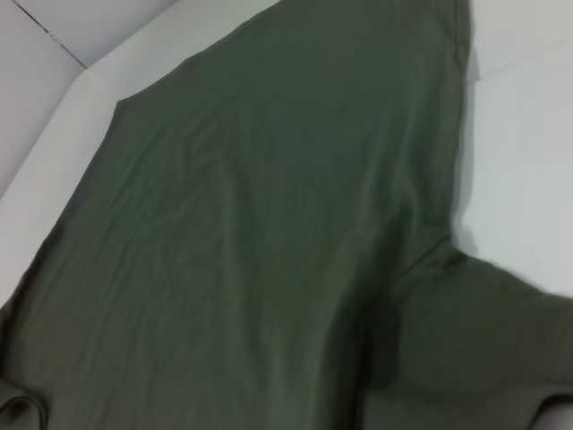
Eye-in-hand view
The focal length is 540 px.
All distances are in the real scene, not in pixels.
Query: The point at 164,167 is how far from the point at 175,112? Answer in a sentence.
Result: My estimate is 4.3 in.
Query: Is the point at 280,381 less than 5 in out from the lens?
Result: no
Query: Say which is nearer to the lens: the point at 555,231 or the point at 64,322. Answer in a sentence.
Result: The point at 555,231 is in front.
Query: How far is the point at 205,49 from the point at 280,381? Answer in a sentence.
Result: I'd say 21.4 in.
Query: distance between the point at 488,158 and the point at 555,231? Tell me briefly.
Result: Looks like 2.6 in.
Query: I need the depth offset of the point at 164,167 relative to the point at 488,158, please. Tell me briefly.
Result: 10.5 in more distance.
